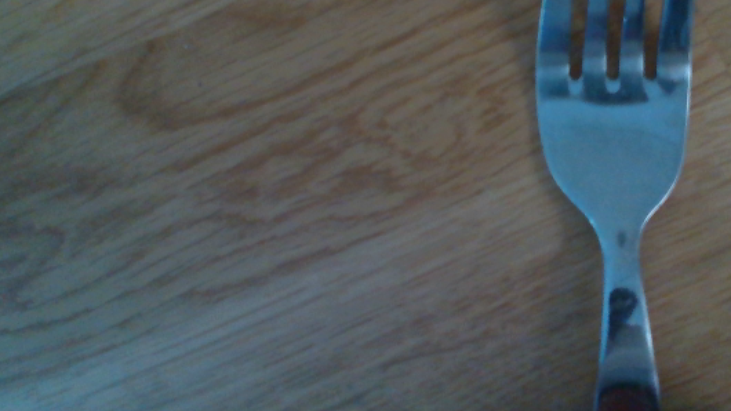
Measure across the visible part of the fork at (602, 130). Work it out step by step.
Real span ≈ 2.6 cm
Endpoints: (539, 128), (685, 133)
Span in the image = √((685 - 539)² + (133 - 128)²) = 146 px
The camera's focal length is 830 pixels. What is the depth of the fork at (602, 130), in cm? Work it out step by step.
Distance = focal length × real span / span in the image = 830 × 2.6 / 146 = 14.8 cm
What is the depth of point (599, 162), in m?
0.148
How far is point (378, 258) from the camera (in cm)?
15.0
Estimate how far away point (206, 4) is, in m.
0.157
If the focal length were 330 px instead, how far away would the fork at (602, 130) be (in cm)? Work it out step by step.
Distance = focal length × real span / span in the image = 330 × 2.6 / 146 = 5.9 cm
